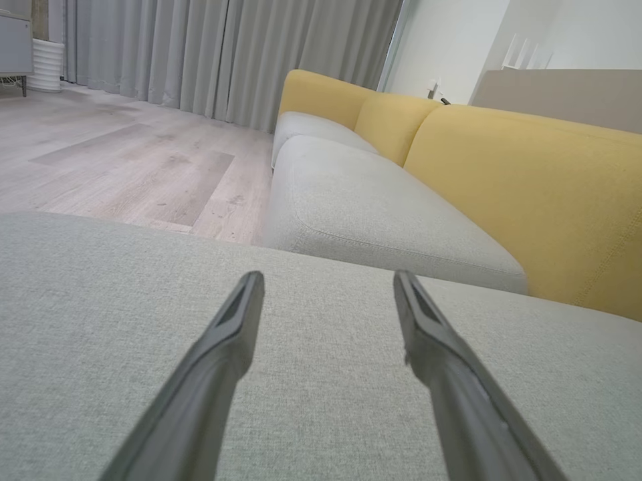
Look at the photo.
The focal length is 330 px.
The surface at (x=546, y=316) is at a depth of 41.1 cm.
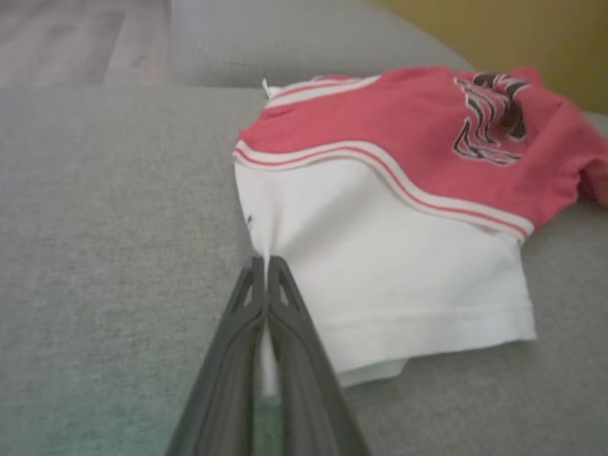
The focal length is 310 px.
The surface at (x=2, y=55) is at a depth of 103.4 cm.
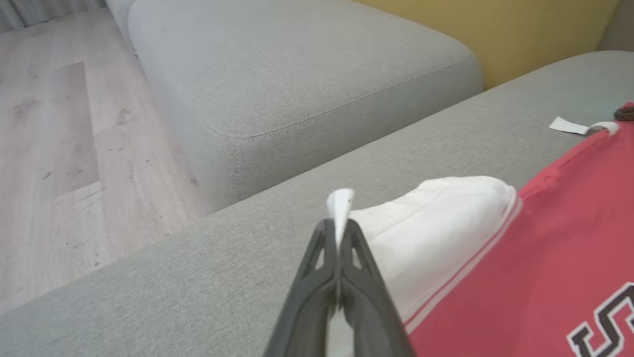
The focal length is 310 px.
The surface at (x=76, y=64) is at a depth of 174.1 cm.
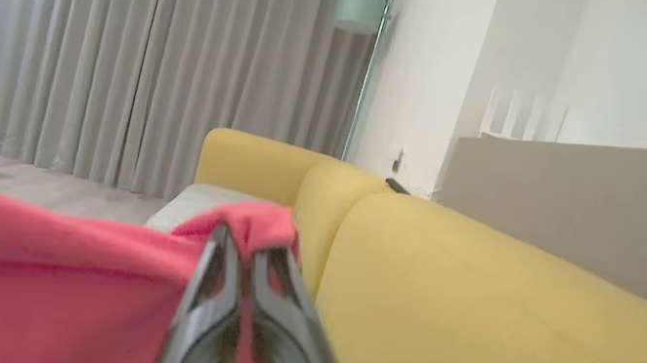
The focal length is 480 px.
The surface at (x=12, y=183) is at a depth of 263.5 cm.
